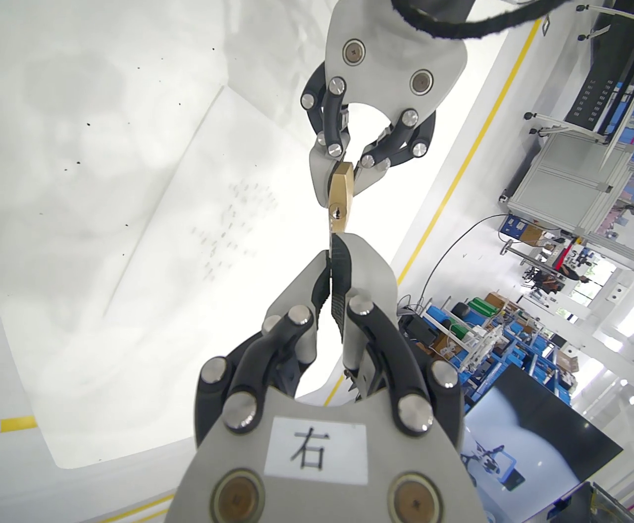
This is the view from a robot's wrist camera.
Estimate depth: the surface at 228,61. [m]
0.209
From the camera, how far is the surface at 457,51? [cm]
11.2
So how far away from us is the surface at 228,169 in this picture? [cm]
25.4
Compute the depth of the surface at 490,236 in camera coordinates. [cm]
320.3
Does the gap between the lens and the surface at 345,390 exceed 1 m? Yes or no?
Yes
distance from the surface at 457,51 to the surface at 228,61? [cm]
19.9
